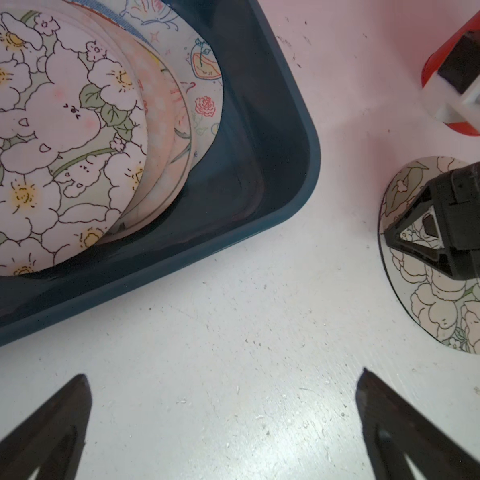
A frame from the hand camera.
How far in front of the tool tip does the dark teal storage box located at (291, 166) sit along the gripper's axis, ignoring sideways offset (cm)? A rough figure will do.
13 cm ahead.
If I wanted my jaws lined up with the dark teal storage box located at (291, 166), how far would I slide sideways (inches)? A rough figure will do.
2 in right, more or less.
